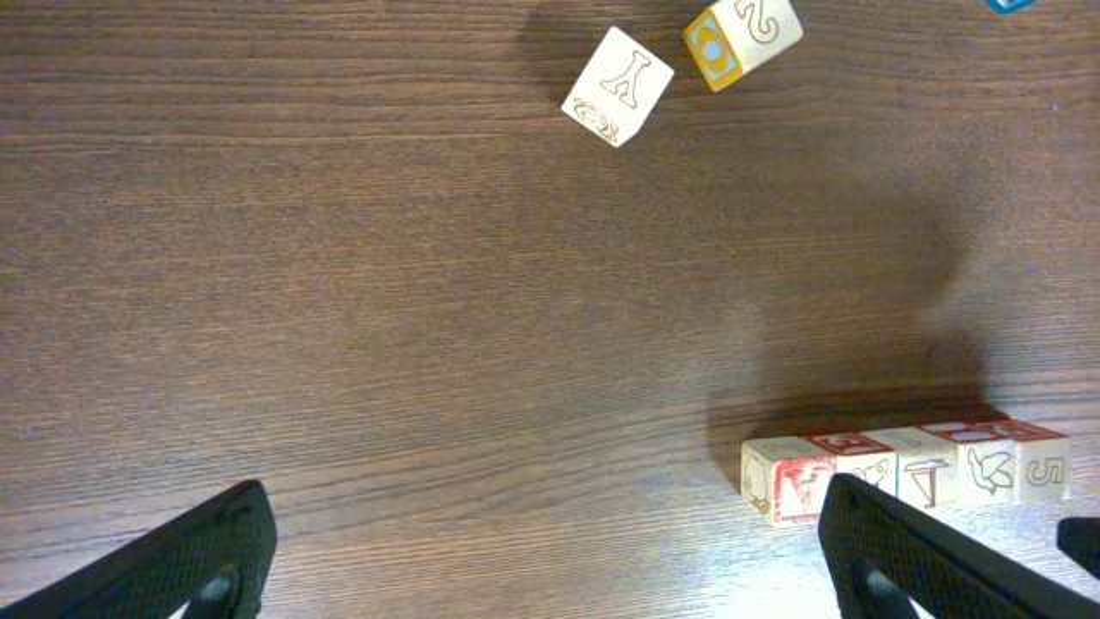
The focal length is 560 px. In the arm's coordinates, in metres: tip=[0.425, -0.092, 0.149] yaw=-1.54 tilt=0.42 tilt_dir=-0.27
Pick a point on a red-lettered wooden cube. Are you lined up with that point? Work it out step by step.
Red-lettered wooden cube: at (1044, 453)
Spot straight below the gripper: (505, 366)
Error right in the image ≈ 0.250 m
Error up in the image ≈ -0.041 m
Image right, in the arm's axes = (cos(yaw), sin(yaw)) = (cos(-1.54), sin(-1.54)) = (0.031, -1.000)
Image up, in the arm's axes = (-sin(yaw), cos(yaw)) = (1.000, 0.031)
Move = error right × image right + error up × image up = 0.250 × (0.031, -1.000) + (-0.041) × (1.000, 0.031) = (-0.033, -0.251) m
Target = tip + move = (0.425, -0.092) + (-0.033, -0.251) = (0.392, -0.343) m
Length of the move = √((-0.033)² + (-0.251)²) = 0.253 m
Lined up (within 0.02 m)? 0.253 ≥ 0.02, so no
